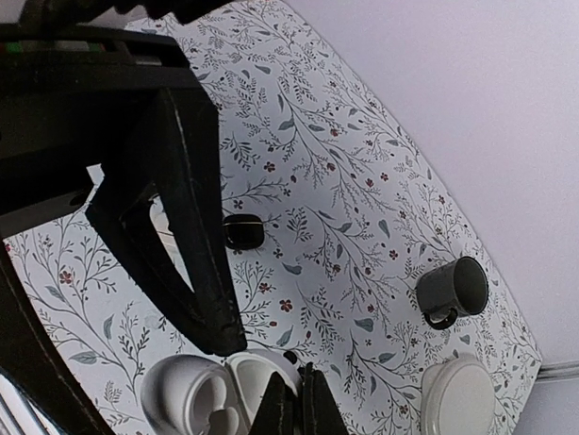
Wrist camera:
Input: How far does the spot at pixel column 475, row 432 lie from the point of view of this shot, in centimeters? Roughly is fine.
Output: 39 cm.
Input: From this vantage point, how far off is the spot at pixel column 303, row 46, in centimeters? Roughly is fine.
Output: 61 cm.
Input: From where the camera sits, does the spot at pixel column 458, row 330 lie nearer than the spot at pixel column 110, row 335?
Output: No.
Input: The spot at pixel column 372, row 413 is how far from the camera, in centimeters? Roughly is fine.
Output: 38 cm.
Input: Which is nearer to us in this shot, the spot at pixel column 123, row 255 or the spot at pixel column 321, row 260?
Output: The spot at pixel column 123, row 255.
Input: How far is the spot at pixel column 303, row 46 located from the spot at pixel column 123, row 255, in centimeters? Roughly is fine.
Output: 63 cm.
